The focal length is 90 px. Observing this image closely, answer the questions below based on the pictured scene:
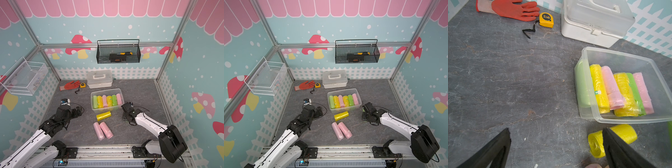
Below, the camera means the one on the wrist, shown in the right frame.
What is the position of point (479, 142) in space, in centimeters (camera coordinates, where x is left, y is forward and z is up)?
(17.5, 19.7, -11.9)

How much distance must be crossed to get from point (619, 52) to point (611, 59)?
0.089ft

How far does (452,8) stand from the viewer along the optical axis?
0.316 metres

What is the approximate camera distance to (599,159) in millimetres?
263

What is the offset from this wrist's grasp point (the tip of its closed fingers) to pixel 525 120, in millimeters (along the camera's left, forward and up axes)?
(84, 144, -40)

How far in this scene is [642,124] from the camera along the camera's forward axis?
0.355m

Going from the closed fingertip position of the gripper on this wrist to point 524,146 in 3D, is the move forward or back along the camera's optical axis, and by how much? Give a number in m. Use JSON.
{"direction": "forward", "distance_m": 0.124}

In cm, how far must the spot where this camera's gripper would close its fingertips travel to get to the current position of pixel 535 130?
16.7

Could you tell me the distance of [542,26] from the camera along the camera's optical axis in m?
0.384

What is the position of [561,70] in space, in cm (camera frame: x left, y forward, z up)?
(-0.3, 33.2, 4.6)

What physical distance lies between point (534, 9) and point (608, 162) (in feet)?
1.592

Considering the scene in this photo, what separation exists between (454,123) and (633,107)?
1.506 feet

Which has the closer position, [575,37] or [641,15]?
[575,37]

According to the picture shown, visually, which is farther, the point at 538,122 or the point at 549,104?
the point at 549,104

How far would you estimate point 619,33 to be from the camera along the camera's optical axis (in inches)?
15.37

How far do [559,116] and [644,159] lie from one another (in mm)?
222

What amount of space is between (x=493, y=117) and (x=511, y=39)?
242 mm

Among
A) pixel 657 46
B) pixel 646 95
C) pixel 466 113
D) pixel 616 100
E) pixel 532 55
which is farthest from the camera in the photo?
pixel 657 46

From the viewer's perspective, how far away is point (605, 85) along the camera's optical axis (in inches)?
12.39

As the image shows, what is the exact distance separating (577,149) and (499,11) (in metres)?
0.501

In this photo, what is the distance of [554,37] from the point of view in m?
0.381

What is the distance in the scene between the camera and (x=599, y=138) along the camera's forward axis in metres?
0.239

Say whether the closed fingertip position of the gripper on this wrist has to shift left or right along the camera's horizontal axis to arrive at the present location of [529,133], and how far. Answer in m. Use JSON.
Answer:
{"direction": "left", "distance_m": 0.071}

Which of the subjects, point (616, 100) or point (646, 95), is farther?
point (646, 95)

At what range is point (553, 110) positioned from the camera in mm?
272

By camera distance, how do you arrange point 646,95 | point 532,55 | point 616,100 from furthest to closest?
point 646,95, point 532,55, point 616,100

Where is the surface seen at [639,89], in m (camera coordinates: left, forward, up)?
(-0.288, 0.358, -0.017)
